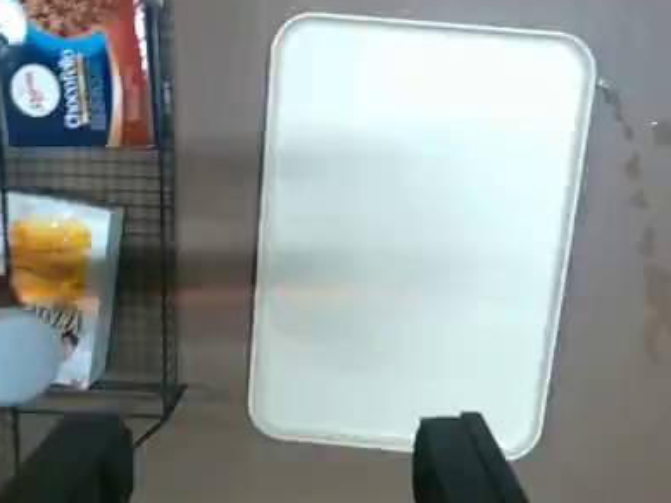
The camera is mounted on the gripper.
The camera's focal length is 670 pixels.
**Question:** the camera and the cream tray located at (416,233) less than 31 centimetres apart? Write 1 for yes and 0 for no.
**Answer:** 0

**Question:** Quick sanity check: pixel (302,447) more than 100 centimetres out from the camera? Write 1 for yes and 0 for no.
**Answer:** 0

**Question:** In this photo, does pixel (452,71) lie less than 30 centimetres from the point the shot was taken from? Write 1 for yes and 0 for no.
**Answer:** 0

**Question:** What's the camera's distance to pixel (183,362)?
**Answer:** 62.0 centimetres

